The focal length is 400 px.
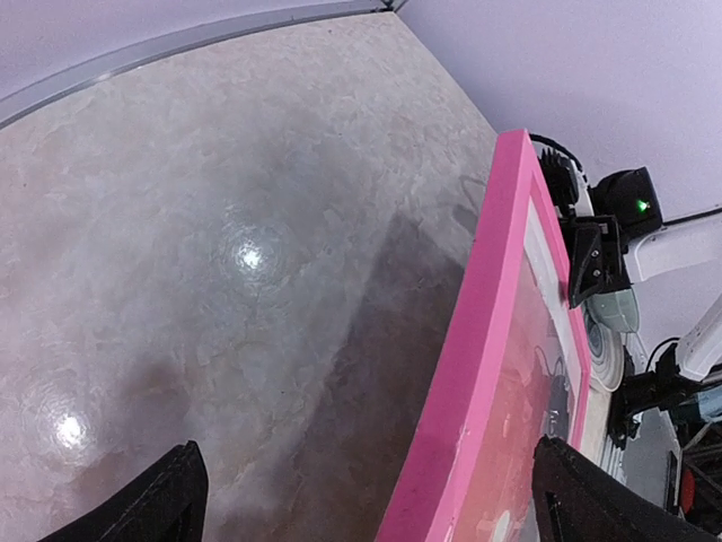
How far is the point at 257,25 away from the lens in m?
0.359

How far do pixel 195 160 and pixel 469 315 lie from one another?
0.220m

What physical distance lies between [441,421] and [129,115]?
0.283 meters

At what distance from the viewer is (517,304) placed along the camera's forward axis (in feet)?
0.678

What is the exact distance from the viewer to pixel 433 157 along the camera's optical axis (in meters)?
0.447

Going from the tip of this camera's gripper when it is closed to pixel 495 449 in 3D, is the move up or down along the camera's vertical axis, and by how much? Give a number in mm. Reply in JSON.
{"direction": "down", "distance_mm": 36}

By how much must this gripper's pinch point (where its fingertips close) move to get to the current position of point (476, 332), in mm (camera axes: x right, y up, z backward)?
(46, 25, -66)

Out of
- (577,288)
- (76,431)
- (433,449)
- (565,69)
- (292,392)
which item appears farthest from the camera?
(565,69)

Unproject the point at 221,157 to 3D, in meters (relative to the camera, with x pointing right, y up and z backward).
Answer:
(-0.106, 0.086, -0.281)

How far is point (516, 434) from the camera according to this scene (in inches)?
7.77

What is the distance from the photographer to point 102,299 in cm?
20.0

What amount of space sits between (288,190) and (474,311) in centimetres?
19.5

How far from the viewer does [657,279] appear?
64.3 cm

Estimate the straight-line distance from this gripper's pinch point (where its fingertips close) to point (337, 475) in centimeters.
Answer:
18.0

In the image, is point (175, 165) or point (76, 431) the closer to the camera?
point (76, 431)

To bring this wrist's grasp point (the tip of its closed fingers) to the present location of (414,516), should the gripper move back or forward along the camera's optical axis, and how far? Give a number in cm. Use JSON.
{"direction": "forward", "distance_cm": 2.5}

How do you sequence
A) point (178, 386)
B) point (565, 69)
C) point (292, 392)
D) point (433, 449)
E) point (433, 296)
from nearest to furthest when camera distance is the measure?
point (433, 449), point (178, 386), point (292, 392), point (433, 296), point (565, 69)

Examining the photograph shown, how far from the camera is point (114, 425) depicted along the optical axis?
0.593 feet

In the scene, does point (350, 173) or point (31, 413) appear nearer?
point (31, 413)

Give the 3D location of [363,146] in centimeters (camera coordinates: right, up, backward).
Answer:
(0.2, 12.4, -38.2)

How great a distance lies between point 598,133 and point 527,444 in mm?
571

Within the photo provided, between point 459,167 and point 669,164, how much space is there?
0.402m

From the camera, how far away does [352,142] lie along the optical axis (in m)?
0.373

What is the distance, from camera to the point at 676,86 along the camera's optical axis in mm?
440

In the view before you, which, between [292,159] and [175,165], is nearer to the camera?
[175,165]

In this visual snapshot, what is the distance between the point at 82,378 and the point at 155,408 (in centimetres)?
4.6

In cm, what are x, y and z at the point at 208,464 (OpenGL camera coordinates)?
(-9.1, -11.3, -20.4)
